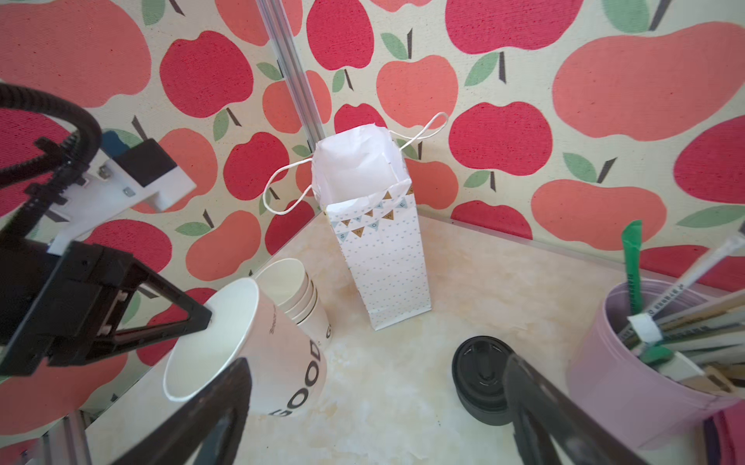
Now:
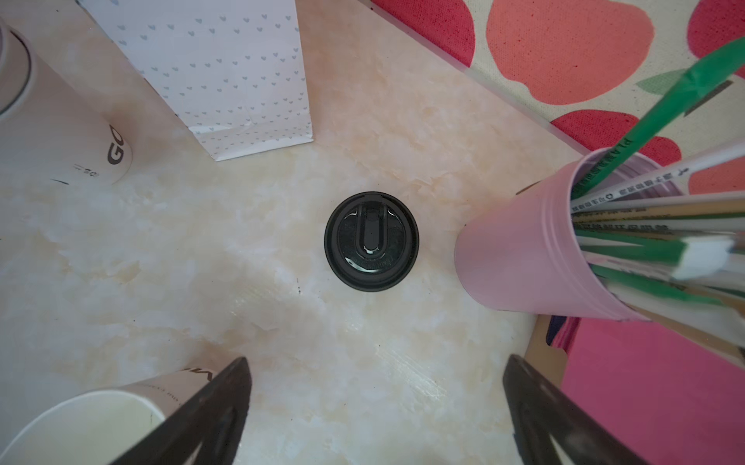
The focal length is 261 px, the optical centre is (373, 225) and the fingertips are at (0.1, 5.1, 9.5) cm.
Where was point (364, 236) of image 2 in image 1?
[479, 368]
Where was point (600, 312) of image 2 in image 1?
[689, 403]
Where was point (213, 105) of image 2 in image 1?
[382, 297]
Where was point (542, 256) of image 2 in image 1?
[619, 367]
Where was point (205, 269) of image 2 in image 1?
[374, 406]
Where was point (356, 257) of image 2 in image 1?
[477, 383]
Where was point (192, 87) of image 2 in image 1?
[375, 290]
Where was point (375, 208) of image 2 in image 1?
[483, 346]
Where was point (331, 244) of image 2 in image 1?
[457, 377]
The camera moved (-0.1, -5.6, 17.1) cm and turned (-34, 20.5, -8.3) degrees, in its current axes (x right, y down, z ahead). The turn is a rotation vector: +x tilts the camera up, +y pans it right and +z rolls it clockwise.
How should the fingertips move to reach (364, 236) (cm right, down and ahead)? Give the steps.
Match in image 1: (479, 368)
Lens distortion: small, but non-square pixels can throw off triangulation
Estimated depth ≈ 24.0 cm
Right of the camera = (x - centre x) × depth / focal length = (364 - 373) × 24.0 / 261 = -0.8 cm
Down from the camera = (y - centre y) × depth / focal length = (236 - 225) × 24.0 / 261 = 1.0 cm
From the fingertips = (right, down, depth) - fingertips = (-0.8, 1.0, 24.0) - (0.1, 5.1, 9.5) = (-0.9, -4.1, 14.5) cm
Would the fingertips close on that exact spot? no
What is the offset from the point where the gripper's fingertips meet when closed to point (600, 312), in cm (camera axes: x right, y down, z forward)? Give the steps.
Match in image 1: (689, 403)
Lens distortion: small
With the camera's turn undone = (689, 403) rotated by (34, -20.5, 8.3) degrees = (485, 230)
Parallax in x = 485 - 600 = -115 px
Pixels from centre = 485 - 373 = 112 px
Depth = (focal length × move right - pixels from centre × move ahead) / parallax = (261 × (-0.1) - 112 × 17.1) / (-115) = (-26.1 - 1915.2) / (-115) = -1941.3 / (-115) = 16.9 cm
Right of the camera ≈ 14.7 cm
Down from the camera ≈ 5.4 cm
From the fingertips = (right, down, depth) - fingertips = (14.7, 5.4, 16.9) - (0.1, 5.1, 9.5) = (14.6, 0.3, 7.4) cm
Would the fingertips close on that exact spot? no
